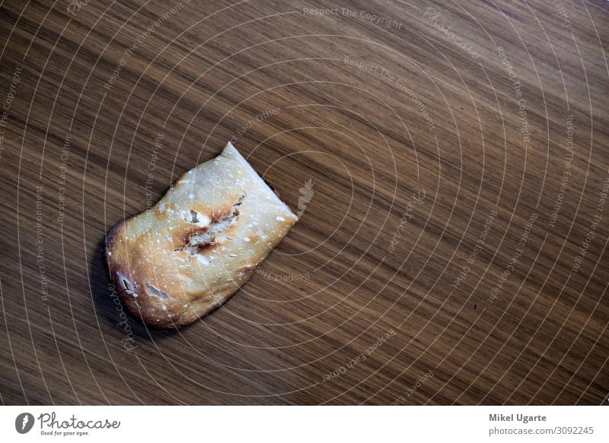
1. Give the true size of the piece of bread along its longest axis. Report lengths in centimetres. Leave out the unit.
12.0
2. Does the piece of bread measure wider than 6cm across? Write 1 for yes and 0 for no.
1
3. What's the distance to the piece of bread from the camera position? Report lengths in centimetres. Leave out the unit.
32.9
